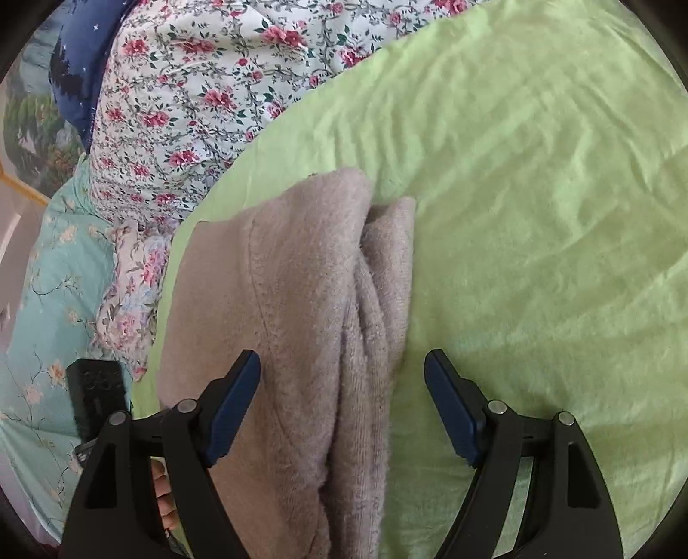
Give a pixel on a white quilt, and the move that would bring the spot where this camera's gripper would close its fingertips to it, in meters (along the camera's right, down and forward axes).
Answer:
(181, 112), offset (-0.255, -0.307, 0.164)

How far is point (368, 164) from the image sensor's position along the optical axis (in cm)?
19.0

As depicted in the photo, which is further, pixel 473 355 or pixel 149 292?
pixel 149 292

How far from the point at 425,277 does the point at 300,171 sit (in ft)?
0.58

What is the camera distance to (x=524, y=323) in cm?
8.6

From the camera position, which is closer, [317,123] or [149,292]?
[317,123]

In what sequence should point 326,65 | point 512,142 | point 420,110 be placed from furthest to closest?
point 326,65, point 420,110, point 512,142

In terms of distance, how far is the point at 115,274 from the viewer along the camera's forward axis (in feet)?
1.84

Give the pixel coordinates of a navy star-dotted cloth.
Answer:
(82, 56)

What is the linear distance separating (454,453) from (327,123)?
29.2 cm

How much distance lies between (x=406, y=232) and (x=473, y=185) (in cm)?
4.7

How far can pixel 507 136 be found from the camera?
4.23 inches

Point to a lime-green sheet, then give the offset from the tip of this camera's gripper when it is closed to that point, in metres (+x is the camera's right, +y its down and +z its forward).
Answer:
[538, 215], offset (0.087, -0.067, -0.037)

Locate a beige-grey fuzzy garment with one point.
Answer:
[297,301]

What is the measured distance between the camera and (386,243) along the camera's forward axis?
0.464 ft

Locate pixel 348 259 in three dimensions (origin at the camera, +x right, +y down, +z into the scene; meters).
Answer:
(0.003, -0.012, 0.133)

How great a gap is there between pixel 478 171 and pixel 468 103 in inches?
2.19

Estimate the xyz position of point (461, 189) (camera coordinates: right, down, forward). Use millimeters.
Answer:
(66, -52, 129)

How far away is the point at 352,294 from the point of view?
128 millimetres

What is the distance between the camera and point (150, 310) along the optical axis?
558 millimetres

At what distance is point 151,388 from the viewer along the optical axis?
47.7 centimetres
